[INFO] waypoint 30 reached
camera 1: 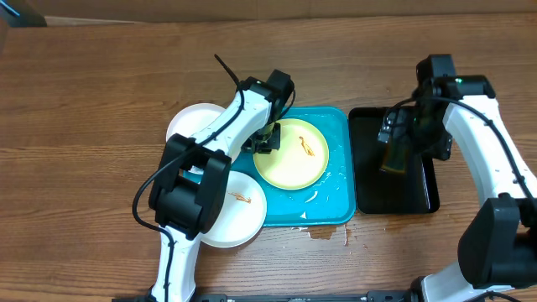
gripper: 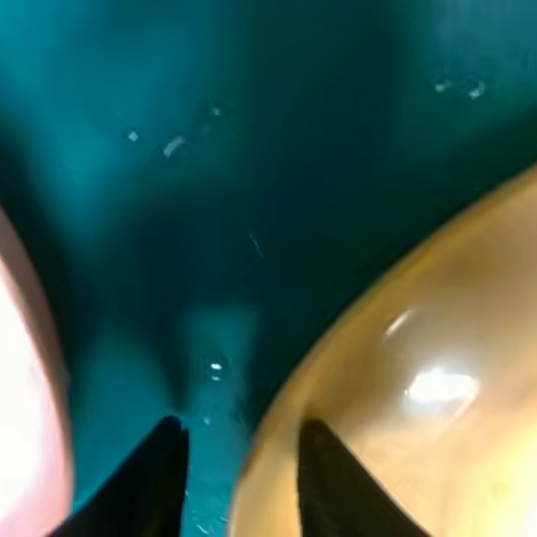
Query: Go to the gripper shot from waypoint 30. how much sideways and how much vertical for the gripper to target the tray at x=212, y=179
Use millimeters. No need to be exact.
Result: left by 4 mm and up by 51 mm
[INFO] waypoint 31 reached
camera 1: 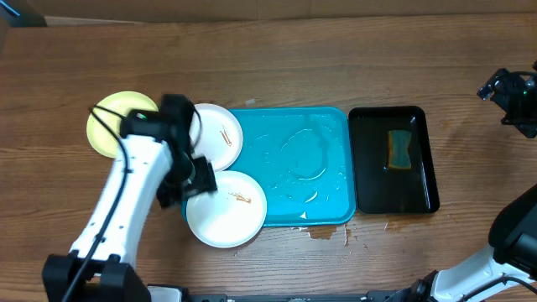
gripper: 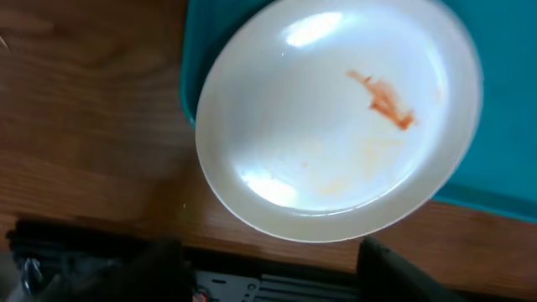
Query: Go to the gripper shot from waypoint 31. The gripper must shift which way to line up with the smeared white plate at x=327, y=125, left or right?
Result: right
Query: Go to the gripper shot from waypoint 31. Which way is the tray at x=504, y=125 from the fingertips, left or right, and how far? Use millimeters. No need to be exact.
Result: right by 181 mm
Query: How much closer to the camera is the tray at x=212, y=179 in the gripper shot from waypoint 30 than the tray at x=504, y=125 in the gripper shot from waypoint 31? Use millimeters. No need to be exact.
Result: 128 mm
